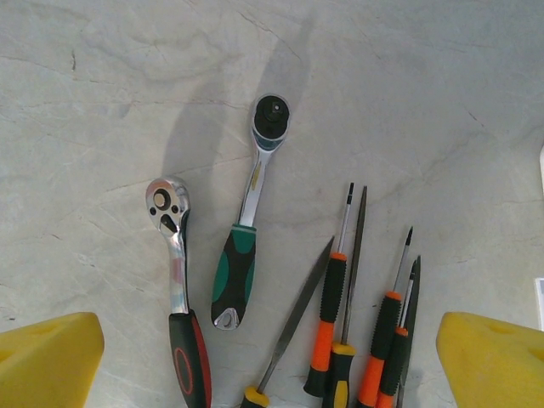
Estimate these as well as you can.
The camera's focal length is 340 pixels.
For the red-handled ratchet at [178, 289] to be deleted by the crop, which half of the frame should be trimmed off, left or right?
left
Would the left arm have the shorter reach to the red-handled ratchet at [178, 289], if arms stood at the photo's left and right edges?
yes
